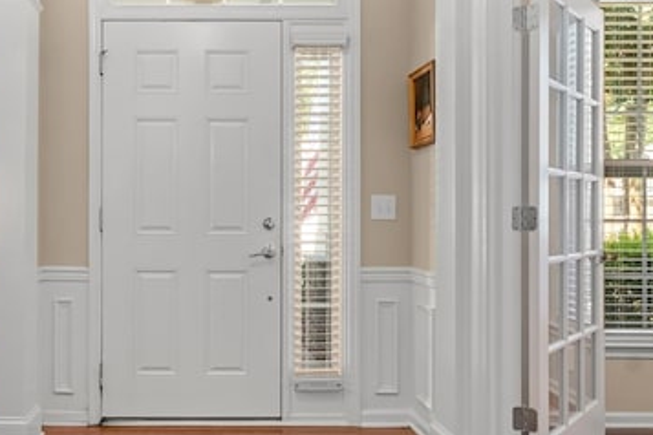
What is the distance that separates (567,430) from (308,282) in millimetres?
1419

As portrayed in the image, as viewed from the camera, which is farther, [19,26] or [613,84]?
[613,84]

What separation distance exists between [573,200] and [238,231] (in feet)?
5.26

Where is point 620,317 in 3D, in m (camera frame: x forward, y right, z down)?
(4.26, 1.49, 0.51)

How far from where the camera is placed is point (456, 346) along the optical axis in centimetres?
336

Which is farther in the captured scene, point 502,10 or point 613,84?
point 613,84

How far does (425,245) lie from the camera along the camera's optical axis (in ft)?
12.8

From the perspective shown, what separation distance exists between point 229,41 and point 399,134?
998 mm

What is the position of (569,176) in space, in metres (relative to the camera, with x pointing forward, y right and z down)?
(3.39, 0.99, -0.17)

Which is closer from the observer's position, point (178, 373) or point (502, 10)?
point (502, 10)

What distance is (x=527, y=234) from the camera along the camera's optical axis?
124 inches

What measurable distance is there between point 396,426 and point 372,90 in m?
1.73

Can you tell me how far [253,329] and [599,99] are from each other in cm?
197

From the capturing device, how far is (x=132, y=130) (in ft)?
13.1

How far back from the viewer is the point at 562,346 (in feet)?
10.9

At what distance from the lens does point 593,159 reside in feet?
12.2

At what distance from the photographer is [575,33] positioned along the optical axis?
11.4 ft

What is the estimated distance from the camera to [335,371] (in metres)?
4.15

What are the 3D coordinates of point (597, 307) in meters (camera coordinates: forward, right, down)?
(3.71, 1.20, 0.40)

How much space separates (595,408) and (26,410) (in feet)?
8.48

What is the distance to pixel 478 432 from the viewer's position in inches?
126
